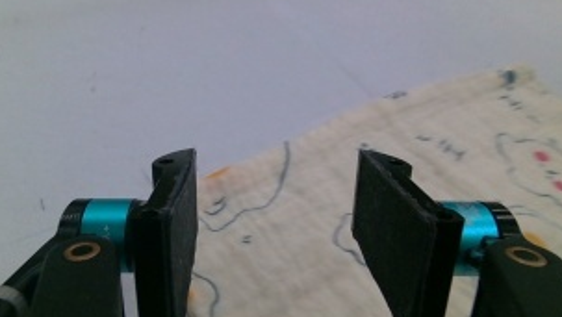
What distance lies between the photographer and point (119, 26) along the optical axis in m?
0.236

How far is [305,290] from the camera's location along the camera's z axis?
15.7 centimetres

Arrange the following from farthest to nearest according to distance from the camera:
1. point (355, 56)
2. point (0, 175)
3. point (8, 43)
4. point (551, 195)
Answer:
point (355, 56)
point (551, 195)
point (8, 43)
point (0, 175)

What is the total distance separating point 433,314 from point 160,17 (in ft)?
0.785

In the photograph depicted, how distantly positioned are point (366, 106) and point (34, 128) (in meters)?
0.178

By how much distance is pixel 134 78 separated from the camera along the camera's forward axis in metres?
0.210

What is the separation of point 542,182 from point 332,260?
143 mm

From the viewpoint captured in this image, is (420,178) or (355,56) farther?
(355,56)

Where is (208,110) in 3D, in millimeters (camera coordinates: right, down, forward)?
(-38, -25, 208)

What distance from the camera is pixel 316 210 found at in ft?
0.604

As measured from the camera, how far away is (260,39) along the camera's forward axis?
10.34 inches

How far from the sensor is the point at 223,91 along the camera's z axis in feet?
0.724

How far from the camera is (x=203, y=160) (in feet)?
0.611

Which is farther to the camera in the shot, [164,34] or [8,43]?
[164,34]

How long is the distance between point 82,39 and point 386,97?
18.3cm

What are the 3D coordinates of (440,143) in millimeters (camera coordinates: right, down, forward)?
(89, -8, 238)

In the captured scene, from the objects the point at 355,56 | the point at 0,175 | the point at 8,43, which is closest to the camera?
the point at 0,175

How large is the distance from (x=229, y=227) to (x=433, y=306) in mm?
107

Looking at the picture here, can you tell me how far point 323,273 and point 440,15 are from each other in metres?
0.273

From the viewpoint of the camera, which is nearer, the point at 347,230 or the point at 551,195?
the point at 347,230

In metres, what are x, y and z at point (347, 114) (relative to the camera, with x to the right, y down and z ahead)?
(0.037, -0.025, 0.234)

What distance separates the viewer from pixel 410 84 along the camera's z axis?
271mm

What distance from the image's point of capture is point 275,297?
152 mm
